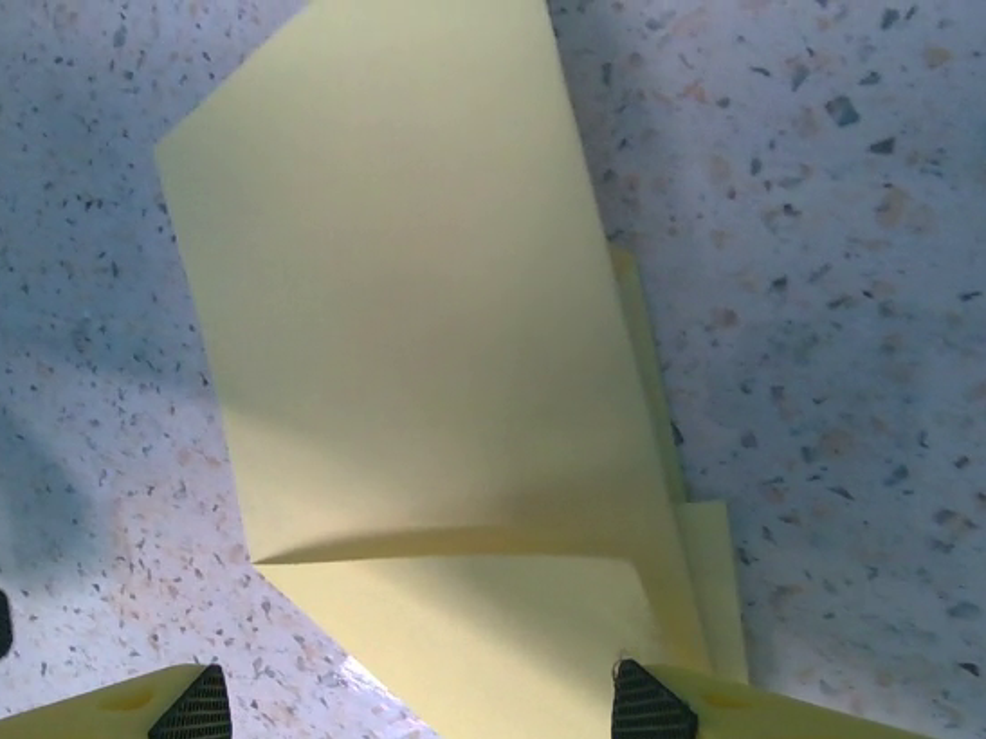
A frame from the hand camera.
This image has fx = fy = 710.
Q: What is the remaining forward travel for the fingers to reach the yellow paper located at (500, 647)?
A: 31 mm
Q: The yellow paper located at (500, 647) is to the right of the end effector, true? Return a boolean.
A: true
